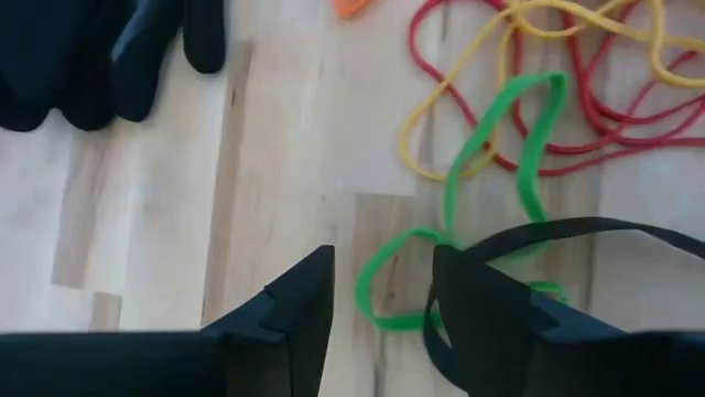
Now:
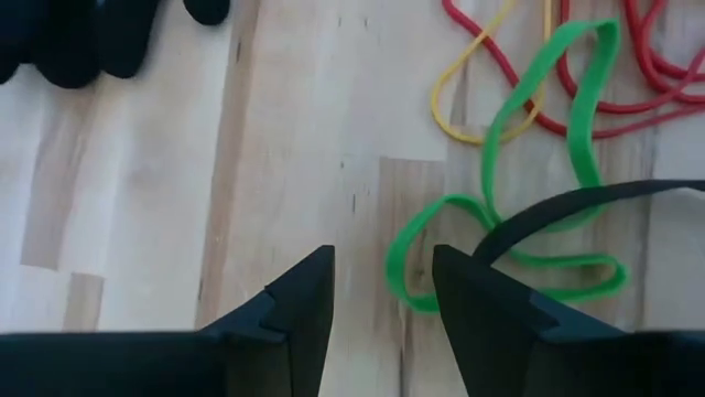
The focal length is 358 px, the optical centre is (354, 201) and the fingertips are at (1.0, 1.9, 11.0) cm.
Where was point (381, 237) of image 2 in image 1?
[356, 265]
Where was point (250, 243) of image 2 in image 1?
[245, 268]
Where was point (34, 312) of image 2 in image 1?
[63, 325]
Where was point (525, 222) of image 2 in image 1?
[488, 247]
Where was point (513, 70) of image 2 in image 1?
[473, 113]
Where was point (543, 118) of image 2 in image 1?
[499, 158]
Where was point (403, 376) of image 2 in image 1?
[378, 391]
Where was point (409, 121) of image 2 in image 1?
[381, 160]
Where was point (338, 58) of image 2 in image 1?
[321, 103]
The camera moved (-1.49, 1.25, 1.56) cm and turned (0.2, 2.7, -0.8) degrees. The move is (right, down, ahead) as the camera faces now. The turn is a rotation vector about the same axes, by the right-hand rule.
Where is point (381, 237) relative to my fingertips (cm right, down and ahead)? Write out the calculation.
In image 1: (356, 265)
Lens distortion: small
Corrected for the turn = (356, 265) rotated by (-0.2, -2.7, 0.8) degrees = (338, 266)
Parallax in x = 338 - 381 = -43 px
Pixels from centre = 338 - 354 = -16 px
Depth = (focal length · move right - pixels from centre · move ahead) / parallax = (358 · (-1.49) - (-16) · 1.56) / (-43) = (-533.42 - (-24.96)) / (-43) = -508.46 / (-43) = 11.8 cm
Right of the camera = (x - centre x) · depth / focal length = (381 - 354) · 11.8 / 358 = 0.9 cm
Down from the camera = (y - centre y) · depth / focal length = (237 - 201) · 11.8 / 358 = 1.2 cm
From the fingertips = (right, down, depth) - fingertips = (0.9, 1.2, 11.8) - (1.0, 1.9, 11.0) = (-0.1, -0.7, 0.8) cm
Between the fingers? maybe
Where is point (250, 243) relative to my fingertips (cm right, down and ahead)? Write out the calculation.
In image 1: (245, 268)
Lens distortion: small
Corrected for the turn = (245, 268) rotated by (-0.2, -2.7, 0.8) degrees = (225, 269)
Parallax in y = 269 - 243 = 26 px
Pixels from centre = 269 - 201 = 68 px
Depth = (focal length · move down - pixels from centre · move ahead) / parallax = (358 · 1.25 - 68 · 1.56) / 26 = (447.5 - 106.08) / 26 = 341.42 / 26 = 13.1 cm
Right of the camera = (x - centre x) · depth / focal length = (250 - 354) · 13.1 / 358 = -3.8 cm
Down from the camera = (y - centre y) · depth / focal length = (243 - 201) · 13.1 / 358 = 1.5 cm
From the fingertips = (right, down, depth) - fingertips = (-3.8, 1.5, 13.1) - (1.0, 1.9, 11.0) = (-4.8, -0.4, 2.1) cm
Between the fingers? no
